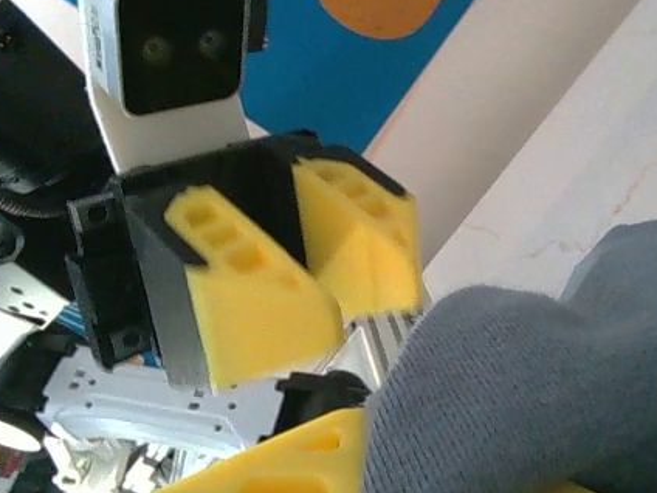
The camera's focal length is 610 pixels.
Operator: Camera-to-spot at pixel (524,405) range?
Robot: Roughly 0.06 m from the viewpoint.
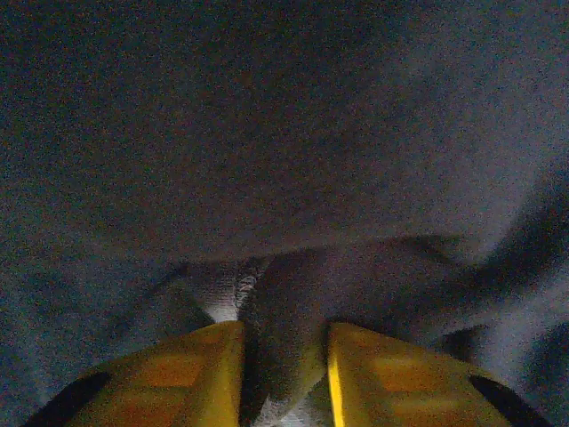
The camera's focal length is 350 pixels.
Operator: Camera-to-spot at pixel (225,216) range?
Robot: Roughly 0.10 m from the viewpoint.
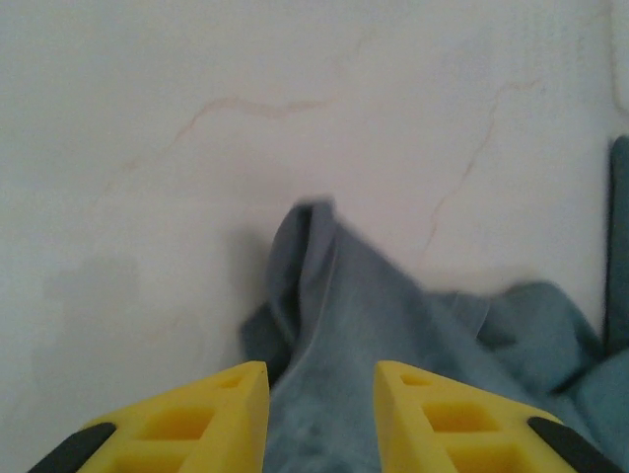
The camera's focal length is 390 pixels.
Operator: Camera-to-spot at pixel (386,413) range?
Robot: Roughly 0.08 m from the viewpoint.
